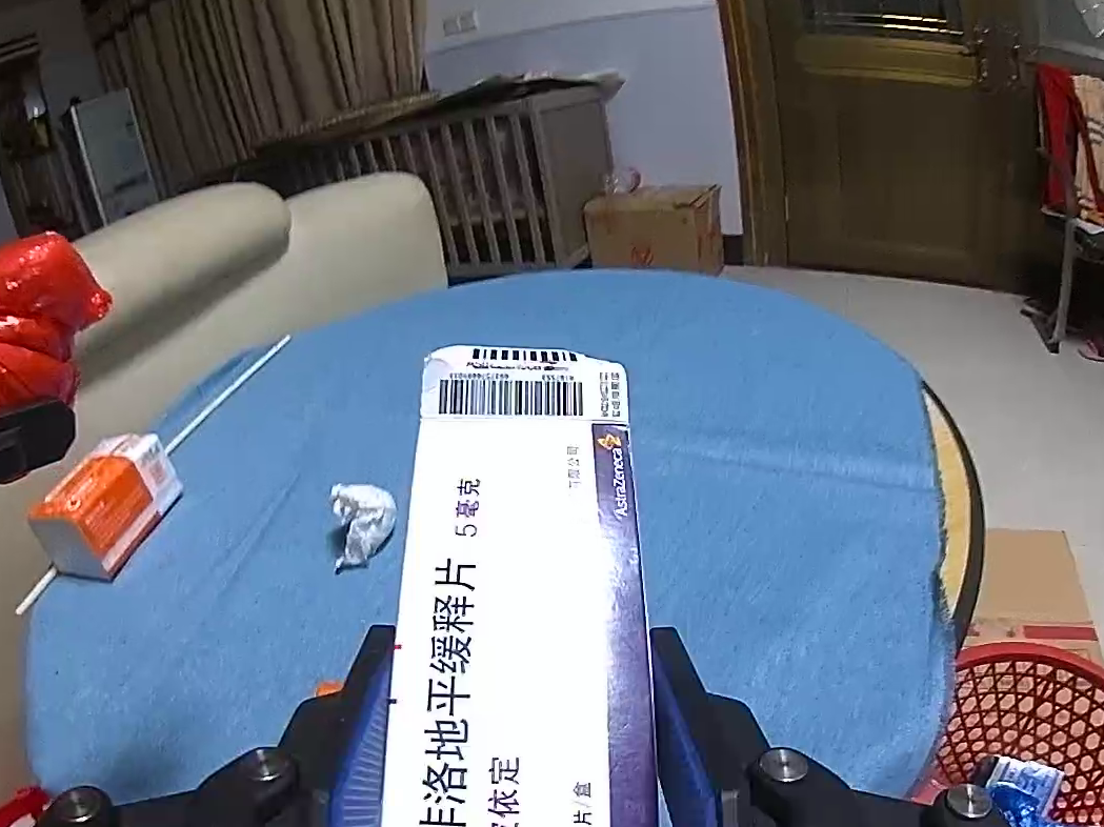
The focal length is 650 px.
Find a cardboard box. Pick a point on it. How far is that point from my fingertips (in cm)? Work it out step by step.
Where the fingertips would meet: pixel (520, 640), depth: about 12.9 cm
Cardboard box: pixel (518, 775), depth: about 9.0 cm
Ahead = object depth - fingertip depth = 9.0 - 12.9 = -3.9 cm
Right of the fingertips: about -0.1 cm
Down from the fingertips: about 1.1 cm
Total distance = sqrt(ahead^2 + right^2 + down^2) = sqrt((-3.9)^2 + (-0.1)^2 + 1.1^2) = 4.1 cm
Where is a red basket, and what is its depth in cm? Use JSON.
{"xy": [1044, 704], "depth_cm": 30.7}
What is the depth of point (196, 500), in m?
0.569
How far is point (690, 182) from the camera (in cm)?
250.5
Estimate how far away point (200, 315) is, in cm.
80.5
